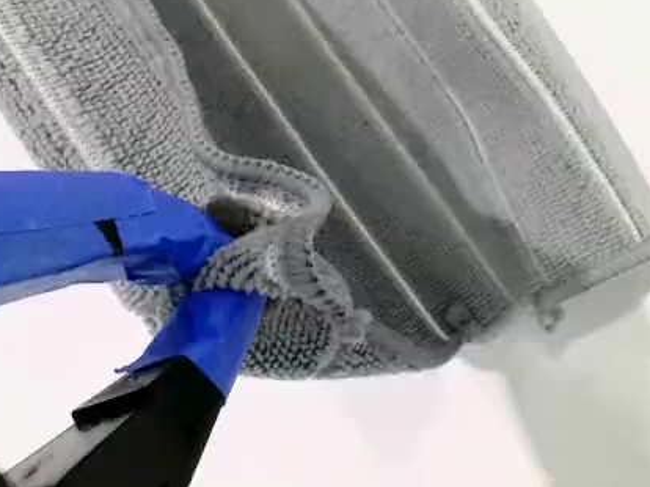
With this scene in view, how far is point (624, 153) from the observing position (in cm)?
19.0

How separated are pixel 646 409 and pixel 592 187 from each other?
64 mm

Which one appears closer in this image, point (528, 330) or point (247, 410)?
point (528, 330)

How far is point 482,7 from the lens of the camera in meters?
0.19

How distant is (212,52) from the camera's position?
20.7cm

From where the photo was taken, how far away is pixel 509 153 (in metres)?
0.20

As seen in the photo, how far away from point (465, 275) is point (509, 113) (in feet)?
0.15

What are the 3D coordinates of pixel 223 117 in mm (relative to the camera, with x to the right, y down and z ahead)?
(-30, -37, 207)

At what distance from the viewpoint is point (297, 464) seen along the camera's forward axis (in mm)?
270

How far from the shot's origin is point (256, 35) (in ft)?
0.68

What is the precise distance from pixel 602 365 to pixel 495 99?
0.08 meters

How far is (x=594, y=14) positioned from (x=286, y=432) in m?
0.18

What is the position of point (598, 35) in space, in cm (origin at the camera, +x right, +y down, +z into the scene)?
(7.2, -5.5, 18.5)

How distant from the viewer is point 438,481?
23.7cm

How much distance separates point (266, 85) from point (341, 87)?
22 mm

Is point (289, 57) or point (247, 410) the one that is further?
point (247, 410)

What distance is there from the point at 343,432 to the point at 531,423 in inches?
2.62

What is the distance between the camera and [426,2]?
0.641 ft

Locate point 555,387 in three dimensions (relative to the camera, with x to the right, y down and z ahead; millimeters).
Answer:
(68, 42, 215)

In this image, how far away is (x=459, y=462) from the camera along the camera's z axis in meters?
0.23
